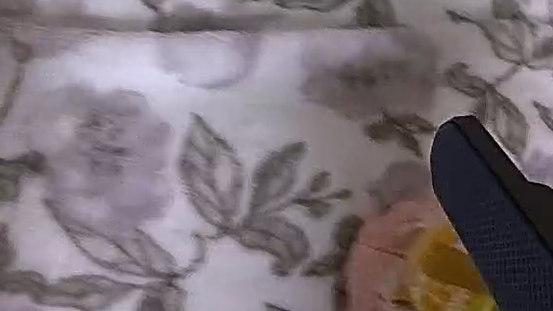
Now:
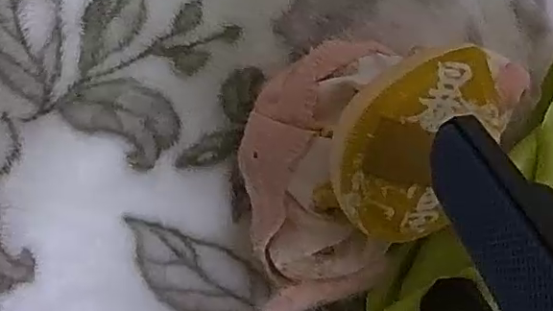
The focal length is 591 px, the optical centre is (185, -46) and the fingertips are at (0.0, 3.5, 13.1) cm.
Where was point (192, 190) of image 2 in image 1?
[310, 290]
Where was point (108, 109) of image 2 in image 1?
[265, 235]
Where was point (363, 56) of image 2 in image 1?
[427, 211]
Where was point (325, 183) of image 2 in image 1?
[401, 286]
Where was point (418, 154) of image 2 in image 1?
[456, 267]
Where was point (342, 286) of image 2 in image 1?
out of view
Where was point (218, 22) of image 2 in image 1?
[338, 186]
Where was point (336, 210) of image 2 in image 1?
[406, 302]
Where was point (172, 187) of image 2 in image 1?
[298, 287]
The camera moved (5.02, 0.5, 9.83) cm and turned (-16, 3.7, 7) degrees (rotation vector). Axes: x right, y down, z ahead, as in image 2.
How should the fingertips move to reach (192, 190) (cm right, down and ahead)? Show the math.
Same point in image 1: (310, 290)
Lens distortion: too large to triangulate
Depth by eye ≈ 15.8 cm
Right of the camera ≈ 0.2 cm
Down from the camera ≈ 6.7 cm
From the fingertips = (right, down, depth) - fingertips = (0.2, 6.7, 15.8) - (0.0, 3.5, 13.1) = (0.2, 3.2, 2.7) cm
Between the fingers? no
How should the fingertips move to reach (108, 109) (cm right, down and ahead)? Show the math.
Same point in image 1: (265, 235)
Lens distortion: too large to triangulate
Depth by eye ≈ 16.1 cm
Right of the camera ≈ -2.2 cm
Down from the camera ≈ 4.4 cm
From the fingertips = (right, down, depth) - fingertips = (-2.2, 4.4, 16.1) - (0.0, 3.5, 13.1) = (-2.2, 0.9, 3.0) cm
Between the fingers? no
